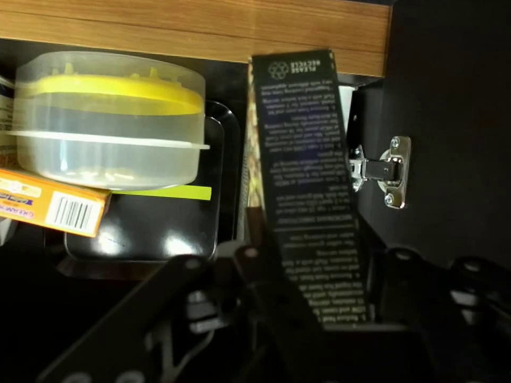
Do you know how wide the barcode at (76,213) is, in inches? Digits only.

1.1

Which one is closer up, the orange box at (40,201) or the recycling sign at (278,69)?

recycling sign

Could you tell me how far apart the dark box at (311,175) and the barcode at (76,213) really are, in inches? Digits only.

10.5

